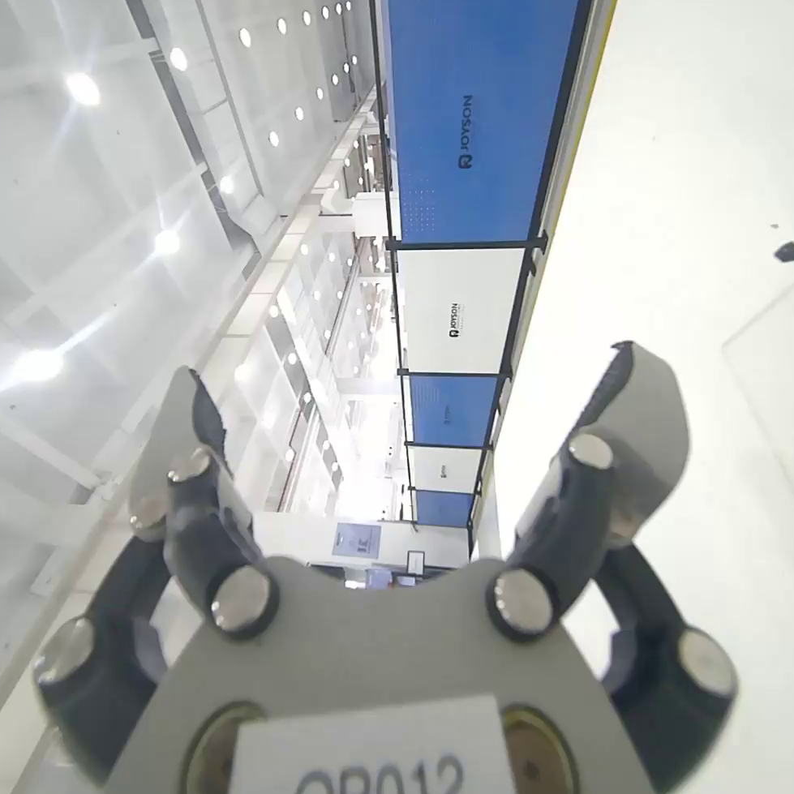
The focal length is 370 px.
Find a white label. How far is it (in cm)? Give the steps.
Location: (444, 748)
Edge pixels: (237, 746), (504, 746)
Span in the image = 504 - 237 = 267 px
True span ≈ 3.3 cm
Distance from the camera = focal length × true span / span in the image = 370 × 3.3 / 267 = 4.6 cm
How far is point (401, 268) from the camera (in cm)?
248.4
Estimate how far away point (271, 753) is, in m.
0.044
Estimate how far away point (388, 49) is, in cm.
148.4
